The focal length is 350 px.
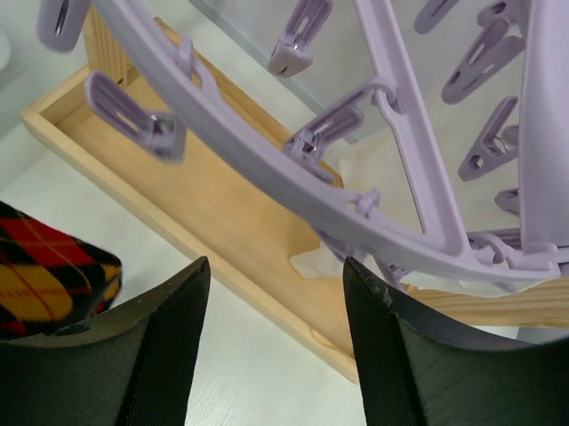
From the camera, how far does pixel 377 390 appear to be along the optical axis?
0.10 m

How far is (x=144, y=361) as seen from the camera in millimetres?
77

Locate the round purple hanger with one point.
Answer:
(240, 121)

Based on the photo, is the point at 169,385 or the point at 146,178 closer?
the point at 169,385

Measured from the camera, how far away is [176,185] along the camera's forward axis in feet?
1.63

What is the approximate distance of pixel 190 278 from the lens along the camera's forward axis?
0.382 feet

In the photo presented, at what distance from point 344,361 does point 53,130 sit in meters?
0.47

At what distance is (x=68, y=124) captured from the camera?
0.46m

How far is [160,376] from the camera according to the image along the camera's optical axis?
8.7cm

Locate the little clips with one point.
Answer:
(147, 121)

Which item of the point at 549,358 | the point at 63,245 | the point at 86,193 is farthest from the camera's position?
the point at 86,193

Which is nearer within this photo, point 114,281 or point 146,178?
point 114,281

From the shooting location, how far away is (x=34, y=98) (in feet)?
1.50

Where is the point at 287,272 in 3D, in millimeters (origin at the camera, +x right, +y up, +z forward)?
(5, -85, 526)

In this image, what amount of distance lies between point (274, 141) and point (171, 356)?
48.4 centimetres

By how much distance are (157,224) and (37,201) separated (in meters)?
0.15

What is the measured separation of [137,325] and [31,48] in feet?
1.85

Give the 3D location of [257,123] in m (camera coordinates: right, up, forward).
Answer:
(-0.042, 0.144, 0.545)

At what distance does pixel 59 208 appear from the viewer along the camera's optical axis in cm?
43.5
